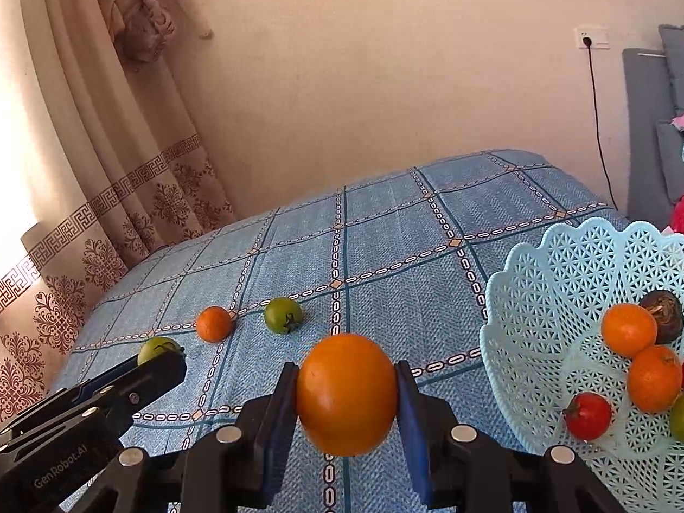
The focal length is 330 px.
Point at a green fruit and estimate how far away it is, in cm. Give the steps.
Location: (284, 313)
Edge pixels: (266, 325), (298, 304)
Size in the image = sqrt((298 - 266)^2 + (325 - 304)^2) = 38 px
True size: about 3.5 cm
Depth = focal length * true size / size in the image = 330 * 3.5 / 38 = 30.4 cm
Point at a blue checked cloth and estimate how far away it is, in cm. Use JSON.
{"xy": [392, 259], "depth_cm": 34.6}
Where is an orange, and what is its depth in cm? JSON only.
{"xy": [347, 382], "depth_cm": 10.2}
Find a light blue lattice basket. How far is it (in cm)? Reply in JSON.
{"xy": [543, 350], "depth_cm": 18.5}
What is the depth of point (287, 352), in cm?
29.3
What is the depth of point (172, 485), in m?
0.064
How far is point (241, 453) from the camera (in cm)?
7.4
